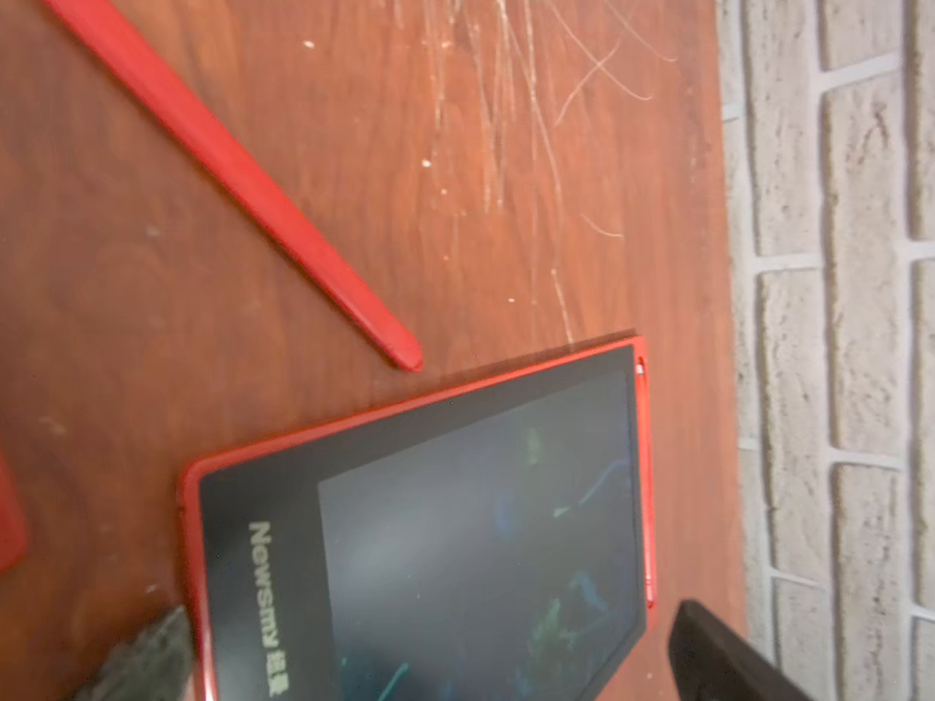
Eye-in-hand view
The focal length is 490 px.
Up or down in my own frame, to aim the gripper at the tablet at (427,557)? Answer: down
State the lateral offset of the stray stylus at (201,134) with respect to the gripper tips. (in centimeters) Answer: 4.5 to the left
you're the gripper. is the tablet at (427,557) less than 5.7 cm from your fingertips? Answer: yes
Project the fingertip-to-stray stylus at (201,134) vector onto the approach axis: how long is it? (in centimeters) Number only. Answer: 3.7
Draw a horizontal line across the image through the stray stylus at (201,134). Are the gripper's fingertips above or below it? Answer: below
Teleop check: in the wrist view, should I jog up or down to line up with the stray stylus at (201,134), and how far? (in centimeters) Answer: 7.9 up
